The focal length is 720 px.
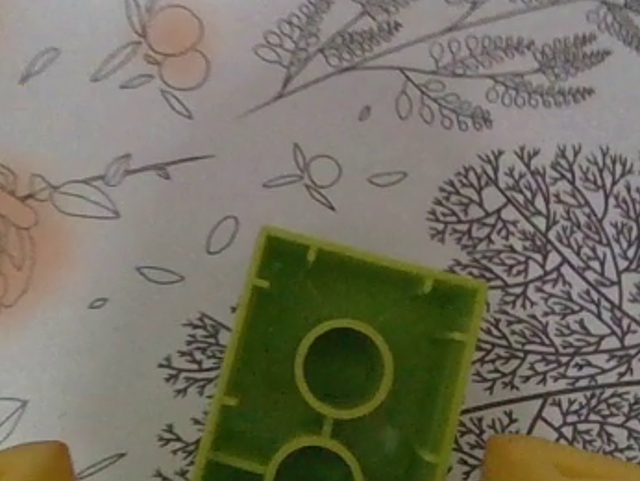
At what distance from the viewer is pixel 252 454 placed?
0.327 ft

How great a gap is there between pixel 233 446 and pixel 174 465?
2.1cm

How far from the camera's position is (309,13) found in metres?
0.126

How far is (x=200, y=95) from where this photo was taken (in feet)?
0.406

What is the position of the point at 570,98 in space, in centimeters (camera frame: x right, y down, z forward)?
(4.3, -2.4, 12.6)

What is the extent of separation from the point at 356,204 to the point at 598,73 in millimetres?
48

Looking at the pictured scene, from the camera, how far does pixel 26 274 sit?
119mm

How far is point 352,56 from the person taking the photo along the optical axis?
125 mm

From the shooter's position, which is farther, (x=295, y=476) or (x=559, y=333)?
(x=559, y=333)

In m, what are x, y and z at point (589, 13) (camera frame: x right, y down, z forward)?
(0.047, -0.040, 0.128)

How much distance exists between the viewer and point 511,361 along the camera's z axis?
120 millimetres

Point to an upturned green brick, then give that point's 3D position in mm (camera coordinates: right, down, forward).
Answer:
(324,470), at (0, 31, 100)

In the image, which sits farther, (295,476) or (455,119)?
(455,119)

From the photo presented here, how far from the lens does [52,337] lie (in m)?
0.118

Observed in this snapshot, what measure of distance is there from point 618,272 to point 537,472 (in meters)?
0.052

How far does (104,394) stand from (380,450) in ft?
0.152

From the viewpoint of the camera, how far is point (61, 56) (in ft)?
0.406
